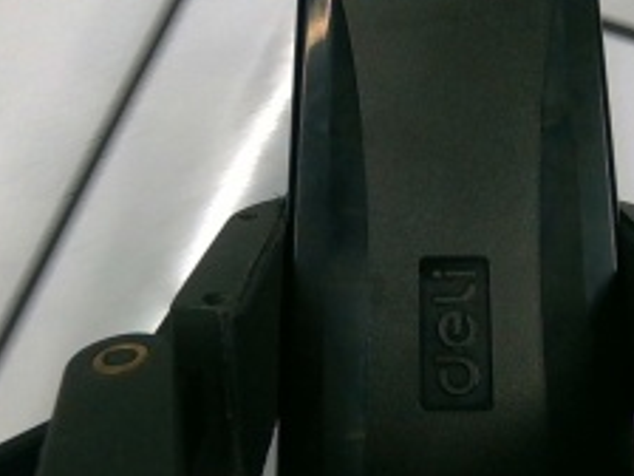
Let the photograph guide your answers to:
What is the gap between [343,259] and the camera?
0.081 m

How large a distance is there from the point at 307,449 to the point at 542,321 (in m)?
0.033

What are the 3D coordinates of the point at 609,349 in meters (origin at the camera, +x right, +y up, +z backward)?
(0.037, -0.014, -0.074)

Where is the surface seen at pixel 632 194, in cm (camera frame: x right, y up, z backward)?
(6.2, 0.9, -11.4)

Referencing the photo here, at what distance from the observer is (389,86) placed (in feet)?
0.280

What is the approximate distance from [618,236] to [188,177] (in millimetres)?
85

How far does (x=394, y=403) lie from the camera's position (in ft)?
0.250

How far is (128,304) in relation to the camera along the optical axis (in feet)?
0.417

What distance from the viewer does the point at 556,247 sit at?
3.05 inches

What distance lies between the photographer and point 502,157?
3.19 inches

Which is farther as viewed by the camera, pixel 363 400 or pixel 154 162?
pixel 154 162

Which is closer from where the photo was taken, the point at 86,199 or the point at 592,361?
the point at 592,361

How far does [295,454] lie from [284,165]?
0.212ft

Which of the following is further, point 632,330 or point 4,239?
point 4,239

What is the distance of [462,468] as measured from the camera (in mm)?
73

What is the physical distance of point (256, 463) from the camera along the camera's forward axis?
0.075 metres

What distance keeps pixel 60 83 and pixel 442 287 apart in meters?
0.106

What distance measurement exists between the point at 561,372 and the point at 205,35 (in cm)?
10.3

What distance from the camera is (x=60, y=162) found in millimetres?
139

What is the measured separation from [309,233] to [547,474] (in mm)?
42

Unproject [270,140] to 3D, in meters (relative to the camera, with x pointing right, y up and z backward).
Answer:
(-0.009, 0.020, -0.129)
